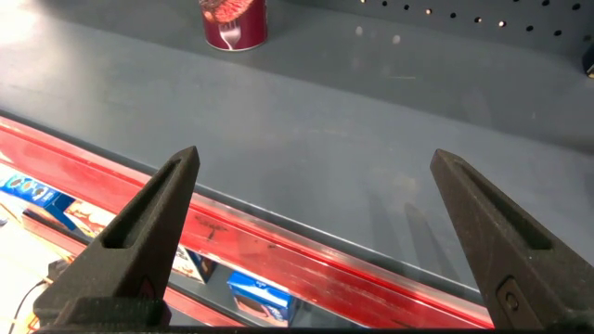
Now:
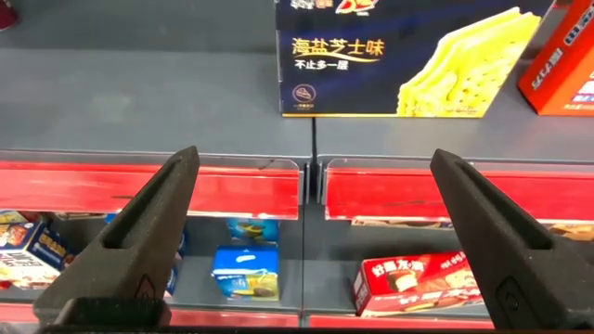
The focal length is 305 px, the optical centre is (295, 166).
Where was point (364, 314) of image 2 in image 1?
out of view
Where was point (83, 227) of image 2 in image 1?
hidden
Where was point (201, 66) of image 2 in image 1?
[488, 136]
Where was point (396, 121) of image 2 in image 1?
out of view
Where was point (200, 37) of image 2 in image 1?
[468, 85]
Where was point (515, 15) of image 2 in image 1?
out of view
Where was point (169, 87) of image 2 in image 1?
hidden
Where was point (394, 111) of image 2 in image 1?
out of view
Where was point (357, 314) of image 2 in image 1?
out of view
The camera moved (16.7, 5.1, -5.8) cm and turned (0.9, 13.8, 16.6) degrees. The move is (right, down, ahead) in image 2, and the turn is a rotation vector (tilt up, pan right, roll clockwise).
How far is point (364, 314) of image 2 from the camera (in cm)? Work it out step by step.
In image 1: out of view, so can't triangulate
Depth ≈ 48.8 cm
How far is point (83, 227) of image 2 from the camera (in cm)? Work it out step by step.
In image 1: hidden, so can't triangulate
Depth ≈ 62.6 cm
